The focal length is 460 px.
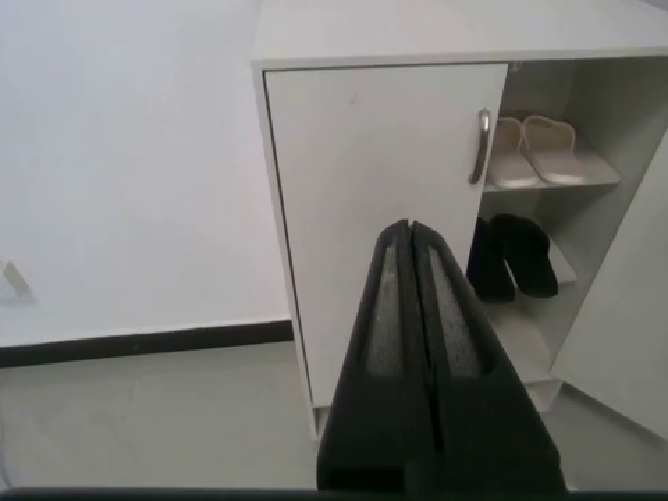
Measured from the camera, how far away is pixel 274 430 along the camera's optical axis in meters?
0.983

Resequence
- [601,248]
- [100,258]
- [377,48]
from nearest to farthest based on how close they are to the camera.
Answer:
[377,48]
[601,248]
[100,258]

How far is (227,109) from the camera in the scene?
75.3 cm

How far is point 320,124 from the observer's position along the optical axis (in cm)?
49.7

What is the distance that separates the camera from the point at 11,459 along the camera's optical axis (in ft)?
3.176

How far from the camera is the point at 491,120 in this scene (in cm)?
51.5

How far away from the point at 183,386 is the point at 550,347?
81.9 centimetres

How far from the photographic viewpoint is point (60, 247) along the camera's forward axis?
0.906m

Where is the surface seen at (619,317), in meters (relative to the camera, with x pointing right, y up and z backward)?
(0.488, -0.115, -0.725)

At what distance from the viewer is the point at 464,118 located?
0.511 meters

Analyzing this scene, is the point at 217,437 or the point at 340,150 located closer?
the point at 340,150

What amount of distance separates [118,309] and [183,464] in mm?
360

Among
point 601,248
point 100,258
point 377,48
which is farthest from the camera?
point 100,258

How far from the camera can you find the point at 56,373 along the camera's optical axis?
1089mm

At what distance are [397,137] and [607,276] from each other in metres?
0.460

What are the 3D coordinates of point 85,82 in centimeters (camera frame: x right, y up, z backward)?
(-37.2, 25.2, -71.1)

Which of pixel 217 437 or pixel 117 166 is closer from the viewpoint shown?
pixel 117 166

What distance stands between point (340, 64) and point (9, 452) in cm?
104.5

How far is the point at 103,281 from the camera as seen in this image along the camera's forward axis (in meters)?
0.974

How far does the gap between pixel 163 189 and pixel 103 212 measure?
12.3cm

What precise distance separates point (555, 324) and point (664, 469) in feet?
1.365

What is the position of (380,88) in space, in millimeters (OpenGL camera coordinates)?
(50, 172, -478)
